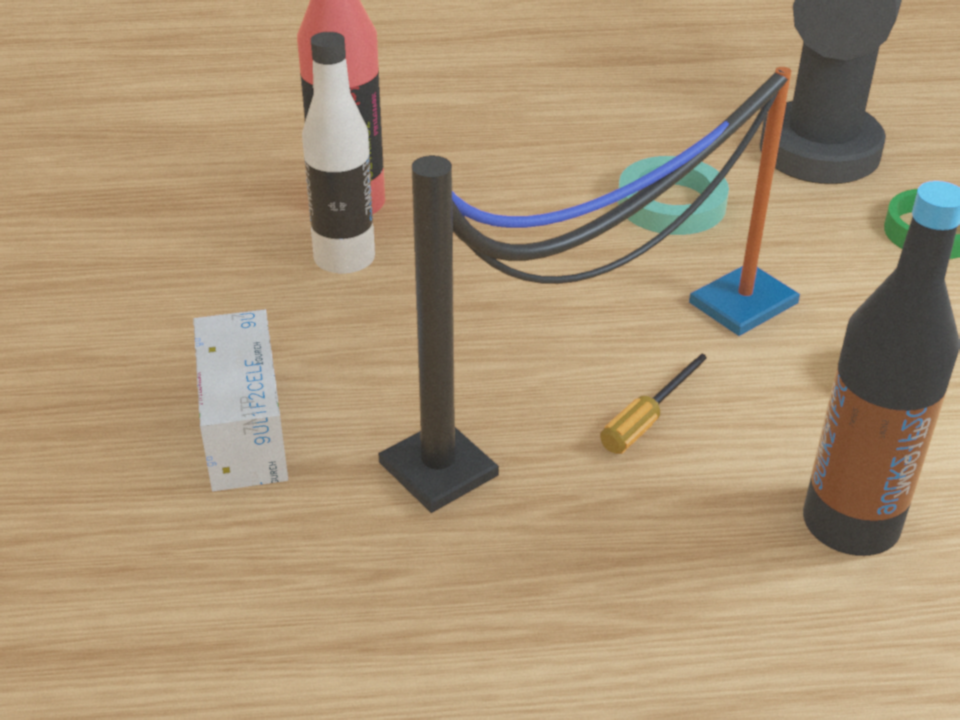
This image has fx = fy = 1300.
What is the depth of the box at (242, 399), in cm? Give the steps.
Real span ≈ 5.9 cm
Edge pixels: (199, 405), (276, 395)
Apparent span = √((276 - 199)² + (405 - 395)²) = 78 px
Depth = focal length × real span / apparent span = 1300 × 5.9 / 78 = 98.3 cm
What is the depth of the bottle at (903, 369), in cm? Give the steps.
Real span ≈ 7.5 cm
Edge pixels: (841, 350), (948, 384)
Apparent span = √((948 - 841)² + (384 - 350)²) = 112 px
Depth = focal length × real span / apparent span = 1300 × 7.5 / 112 = 87.1 cm
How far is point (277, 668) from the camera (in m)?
0.908
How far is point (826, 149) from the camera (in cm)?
137.1
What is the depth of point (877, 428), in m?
0.907
